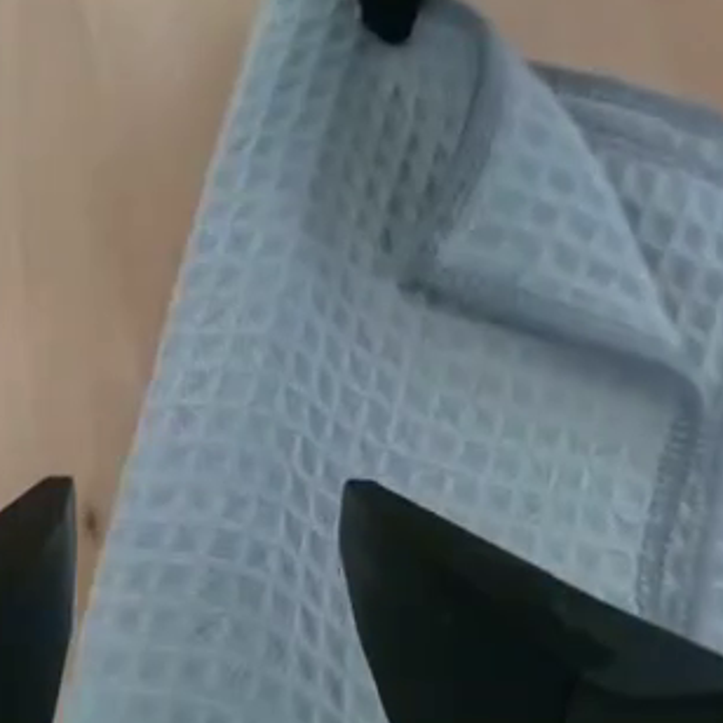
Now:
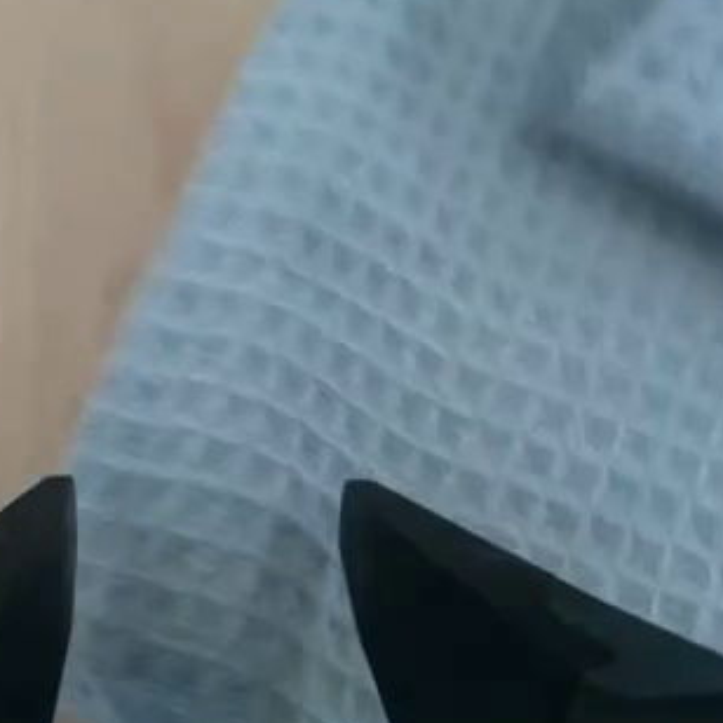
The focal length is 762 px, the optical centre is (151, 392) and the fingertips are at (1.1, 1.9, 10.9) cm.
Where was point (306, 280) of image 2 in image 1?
[275, 389]
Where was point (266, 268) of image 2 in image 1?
[243, 382]
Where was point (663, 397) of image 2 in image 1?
[545, 465]
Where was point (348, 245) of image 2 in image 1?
[304, 355]
